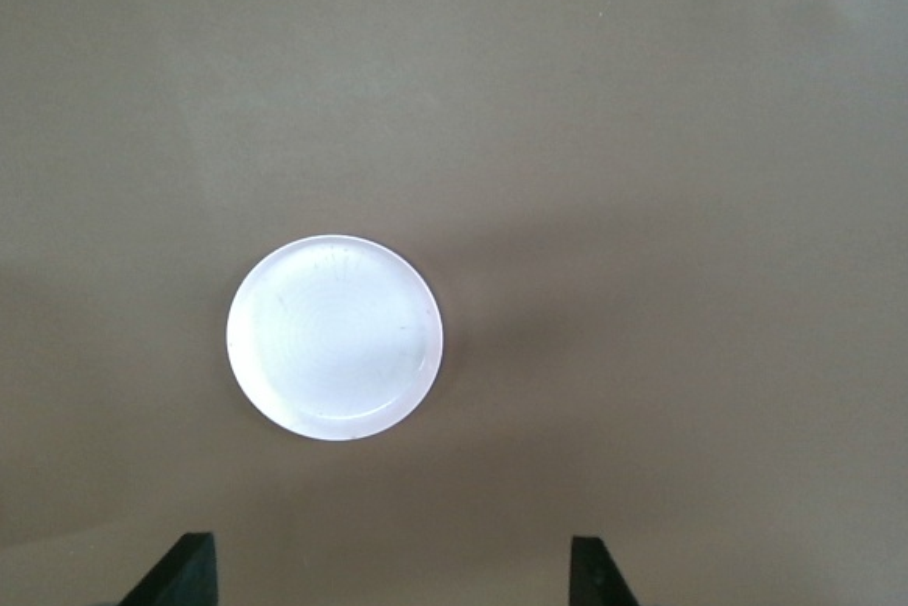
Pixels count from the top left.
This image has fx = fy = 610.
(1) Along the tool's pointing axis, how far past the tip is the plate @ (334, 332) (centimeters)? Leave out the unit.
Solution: 37.7
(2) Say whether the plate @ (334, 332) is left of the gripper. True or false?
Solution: True.
